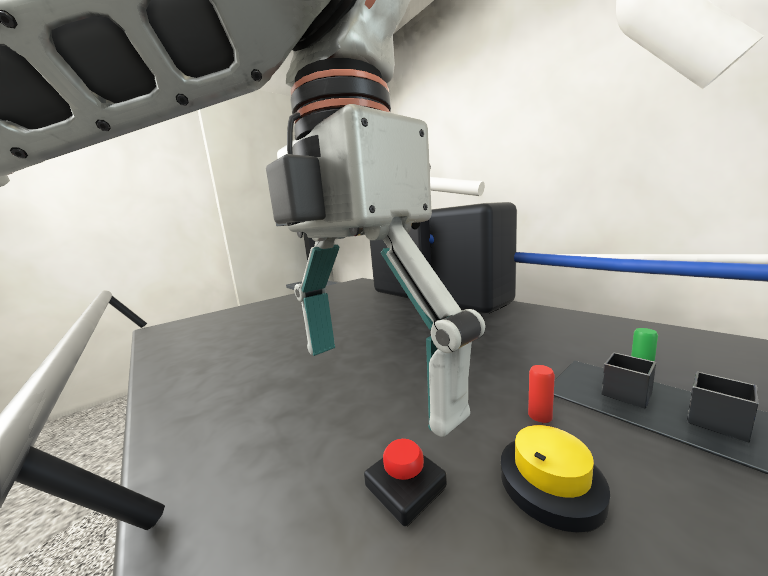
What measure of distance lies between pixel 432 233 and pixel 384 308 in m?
0.33

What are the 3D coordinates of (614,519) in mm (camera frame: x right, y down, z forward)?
(238, 239, 298)

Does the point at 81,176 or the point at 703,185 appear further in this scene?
the point at 81,176

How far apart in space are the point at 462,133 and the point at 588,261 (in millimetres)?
997

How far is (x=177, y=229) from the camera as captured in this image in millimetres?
2289

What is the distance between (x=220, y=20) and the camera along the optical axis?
14.7cm

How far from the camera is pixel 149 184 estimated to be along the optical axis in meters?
2.15

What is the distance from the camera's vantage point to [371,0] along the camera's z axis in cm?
15.4

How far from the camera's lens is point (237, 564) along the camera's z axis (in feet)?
0.94

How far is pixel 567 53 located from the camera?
1.09m

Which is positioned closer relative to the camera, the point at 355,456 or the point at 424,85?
the point at 355,456

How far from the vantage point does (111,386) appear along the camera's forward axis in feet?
7.04

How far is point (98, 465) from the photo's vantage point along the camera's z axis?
59.87 inches

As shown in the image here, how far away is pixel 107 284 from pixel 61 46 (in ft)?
8.73

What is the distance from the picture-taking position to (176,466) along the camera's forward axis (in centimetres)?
41.8

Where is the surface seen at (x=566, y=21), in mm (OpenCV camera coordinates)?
(683, -997, 1077)

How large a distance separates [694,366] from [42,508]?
94.81 inches

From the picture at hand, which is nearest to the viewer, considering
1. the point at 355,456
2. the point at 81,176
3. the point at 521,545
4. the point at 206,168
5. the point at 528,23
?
the point at 521,545

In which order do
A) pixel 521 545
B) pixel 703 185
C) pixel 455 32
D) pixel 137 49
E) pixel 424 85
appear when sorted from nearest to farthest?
1. pixel 137 49
2. pixel 521 545
3. pixel 703 185
4. pixel 455 32
5. pixel 424 85

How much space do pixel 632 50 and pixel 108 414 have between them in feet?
10.97

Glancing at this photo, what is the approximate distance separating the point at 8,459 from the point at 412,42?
2.09 metres

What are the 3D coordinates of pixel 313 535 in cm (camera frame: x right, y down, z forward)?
(-7.5, 26.5, 30.8)

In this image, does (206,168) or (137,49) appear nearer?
(137,49)
